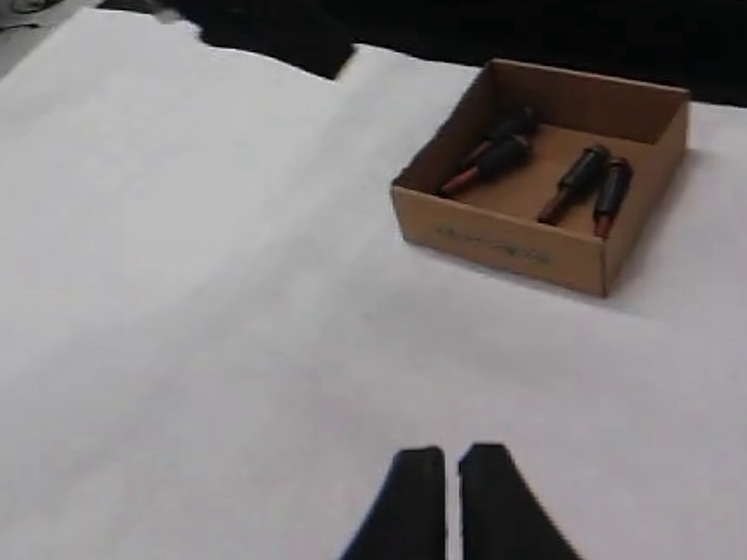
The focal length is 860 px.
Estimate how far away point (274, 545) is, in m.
0.456
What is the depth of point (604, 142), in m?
0.612
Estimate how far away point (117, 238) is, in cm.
64.2
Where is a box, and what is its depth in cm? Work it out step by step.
Position in the image: (501, 238)
Edges: (433, 137), (662, 200)
Size in the image = √((662 - 433)² + (200 - 137)²) = 238 px
Actual size ≈ 16.0 cm
Distance from the camera = focal length · actual size / size in the image = 860 · 16.0 / 238 = 57.8 cm
